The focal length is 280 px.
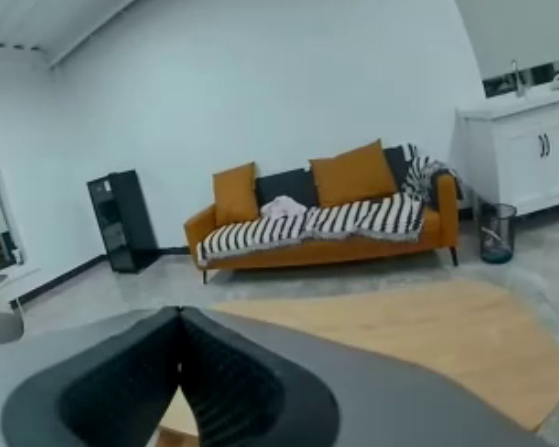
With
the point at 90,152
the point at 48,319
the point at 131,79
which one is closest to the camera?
the point at 48,319

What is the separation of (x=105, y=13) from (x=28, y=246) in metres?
2.63

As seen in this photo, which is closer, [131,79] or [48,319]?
[48,319]

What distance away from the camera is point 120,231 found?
2.37 metres

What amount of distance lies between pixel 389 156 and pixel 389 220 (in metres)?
0.64

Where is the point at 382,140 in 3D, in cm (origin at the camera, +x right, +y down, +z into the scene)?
(76.5, -57.5, 201.7)

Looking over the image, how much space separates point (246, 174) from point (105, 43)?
2093 millimetres

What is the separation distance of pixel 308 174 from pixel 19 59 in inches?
131.27

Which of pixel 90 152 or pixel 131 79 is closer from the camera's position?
pixel 131 79

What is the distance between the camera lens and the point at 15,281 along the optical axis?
193.1 centimetres

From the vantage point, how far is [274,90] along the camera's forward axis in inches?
80.07

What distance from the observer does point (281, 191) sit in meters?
2.19

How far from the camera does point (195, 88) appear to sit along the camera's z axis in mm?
2129

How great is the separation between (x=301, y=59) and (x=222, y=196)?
4.027 ft

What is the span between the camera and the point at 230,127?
219.9 cm

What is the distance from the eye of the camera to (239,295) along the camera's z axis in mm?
1872

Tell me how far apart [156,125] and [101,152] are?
840 mm

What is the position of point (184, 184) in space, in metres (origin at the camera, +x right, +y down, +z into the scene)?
(-0.876, -0.357, 2.467)

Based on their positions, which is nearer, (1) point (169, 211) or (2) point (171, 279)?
(2) point (171, 279)

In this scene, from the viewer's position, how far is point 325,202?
1.95 m

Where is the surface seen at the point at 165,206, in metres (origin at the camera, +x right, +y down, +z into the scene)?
(-1.114, -0.153, 2.599)

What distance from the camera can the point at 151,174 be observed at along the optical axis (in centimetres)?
251.0

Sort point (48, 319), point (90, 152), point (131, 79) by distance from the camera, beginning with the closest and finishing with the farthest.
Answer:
point (48, 319) → point (131, 79) → point (90, 152)
